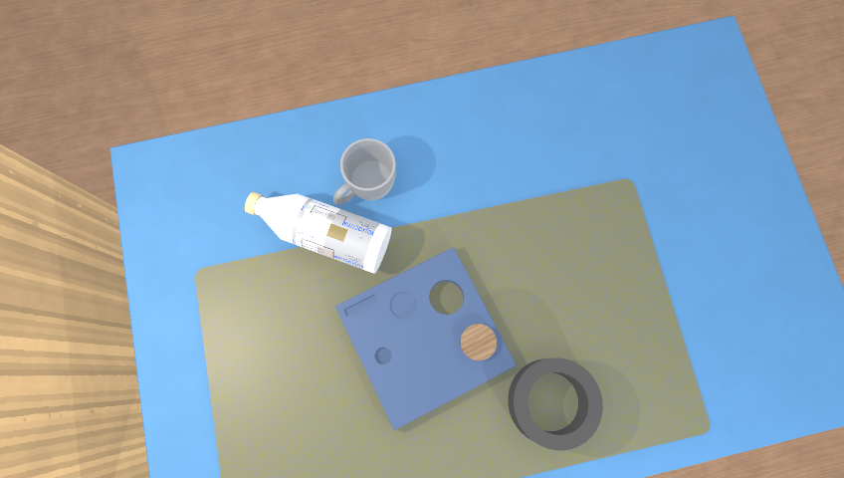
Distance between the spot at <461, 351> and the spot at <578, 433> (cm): 17.7 centimetres
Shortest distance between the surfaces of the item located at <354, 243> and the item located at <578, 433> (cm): 23.3 centimetres
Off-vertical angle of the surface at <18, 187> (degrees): 0°
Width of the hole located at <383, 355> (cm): 2.3 centimetres
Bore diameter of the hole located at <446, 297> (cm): 4.7 centimetres
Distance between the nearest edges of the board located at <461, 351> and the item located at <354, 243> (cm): 1.6 centimetres
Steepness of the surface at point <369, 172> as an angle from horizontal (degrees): 0°
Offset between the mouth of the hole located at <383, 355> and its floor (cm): 0.7 centimetres
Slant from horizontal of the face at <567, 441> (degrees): 0°
